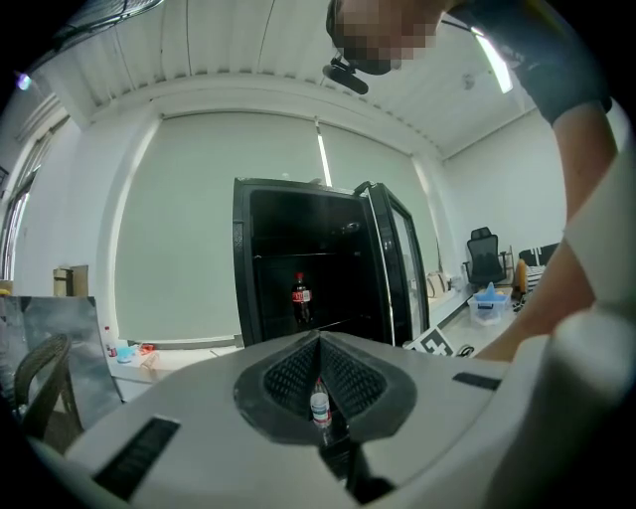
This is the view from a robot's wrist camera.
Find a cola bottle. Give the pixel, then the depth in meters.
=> <299, 297>, 0.440 m
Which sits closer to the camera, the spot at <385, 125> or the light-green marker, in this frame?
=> Not in view.
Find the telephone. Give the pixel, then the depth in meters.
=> No telephone in view.
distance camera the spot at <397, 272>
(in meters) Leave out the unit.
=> 0.363
